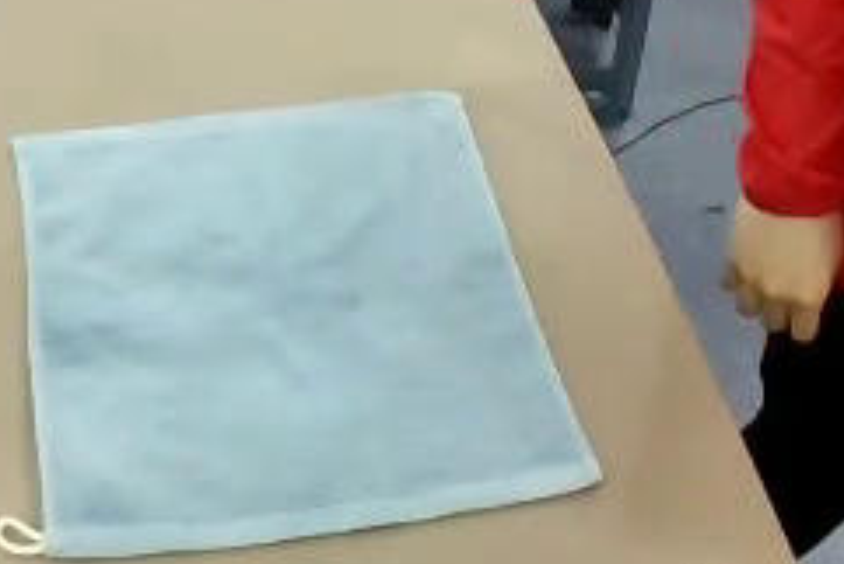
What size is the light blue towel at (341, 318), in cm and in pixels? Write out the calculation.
True size: about 33.4 cm
Opposite edges: (29, 354), (526, 298)
Apparent size = sqrt((526 - 29)^2 + (354 - 298)^2) = 500 px
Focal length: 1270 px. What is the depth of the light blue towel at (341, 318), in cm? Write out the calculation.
Depth = focal length * true size / apparent size = 1270 * 33.4 / 500 = 84.8 cm
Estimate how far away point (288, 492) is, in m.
0.756
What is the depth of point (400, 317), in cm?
84.0
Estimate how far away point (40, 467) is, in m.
0.754
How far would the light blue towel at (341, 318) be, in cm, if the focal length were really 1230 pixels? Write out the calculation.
Depth = focal length * true size / apparent size = 1230 * 33.4 / 500 = 82.2 cm
